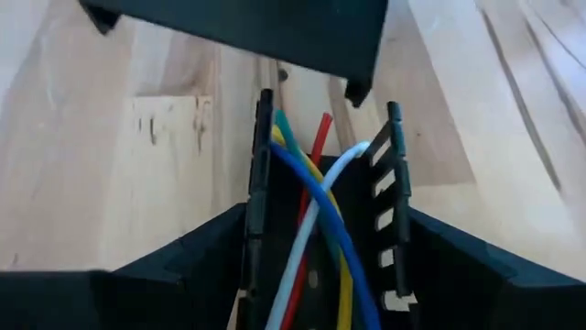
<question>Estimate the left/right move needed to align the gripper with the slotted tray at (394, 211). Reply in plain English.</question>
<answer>About 1.0 inches to the right, I think.</answer>
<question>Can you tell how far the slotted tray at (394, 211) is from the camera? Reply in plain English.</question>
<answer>Somewhere near 4.1 inches.</answer>
